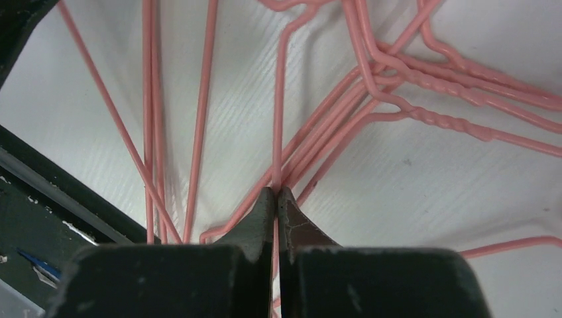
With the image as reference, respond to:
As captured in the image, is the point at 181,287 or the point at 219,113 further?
the point at 219,113

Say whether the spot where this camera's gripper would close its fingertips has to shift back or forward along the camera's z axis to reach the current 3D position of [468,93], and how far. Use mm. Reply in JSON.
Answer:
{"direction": "back", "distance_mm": 22}

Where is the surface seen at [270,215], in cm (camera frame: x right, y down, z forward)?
(-0.3, 2.1, 10.7)

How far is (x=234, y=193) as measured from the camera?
18.2cm

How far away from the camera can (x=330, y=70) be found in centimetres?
14.3

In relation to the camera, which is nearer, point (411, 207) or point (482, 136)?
point (482, 136)

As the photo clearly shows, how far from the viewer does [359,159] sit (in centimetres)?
15.5

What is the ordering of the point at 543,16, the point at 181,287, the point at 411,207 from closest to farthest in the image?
the point at 181,287
the point at 543,16
the point at 411,207

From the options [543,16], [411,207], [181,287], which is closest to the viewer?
[181,287]

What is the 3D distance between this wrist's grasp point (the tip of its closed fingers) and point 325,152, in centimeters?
3.5

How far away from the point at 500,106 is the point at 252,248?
0.131 meters

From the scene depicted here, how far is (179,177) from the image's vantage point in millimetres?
187

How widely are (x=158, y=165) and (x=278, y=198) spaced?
0.316 ft

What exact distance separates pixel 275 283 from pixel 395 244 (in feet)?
0.355

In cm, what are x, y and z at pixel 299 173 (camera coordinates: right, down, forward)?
(1.1, 0.7, 16.1)

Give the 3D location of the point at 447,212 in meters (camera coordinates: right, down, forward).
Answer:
(0.090, 0.029, 0.154)

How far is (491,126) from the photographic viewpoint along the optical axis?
13.4 centimetres

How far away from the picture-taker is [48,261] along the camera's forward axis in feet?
0.807

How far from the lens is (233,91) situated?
159 mm

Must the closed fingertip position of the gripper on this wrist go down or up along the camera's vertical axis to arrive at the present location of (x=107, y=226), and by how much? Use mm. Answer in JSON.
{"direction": "down", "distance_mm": 36}

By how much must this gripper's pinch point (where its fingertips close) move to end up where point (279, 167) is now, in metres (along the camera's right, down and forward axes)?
(0.001, -0.013, 0.012)

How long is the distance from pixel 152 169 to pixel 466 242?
194 mm

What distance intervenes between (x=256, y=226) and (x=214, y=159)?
93 mm

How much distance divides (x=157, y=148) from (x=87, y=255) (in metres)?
0.157

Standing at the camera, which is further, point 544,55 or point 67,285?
point 544,55

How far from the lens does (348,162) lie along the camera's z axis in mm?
157

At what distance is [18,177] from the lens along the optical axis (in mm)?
229
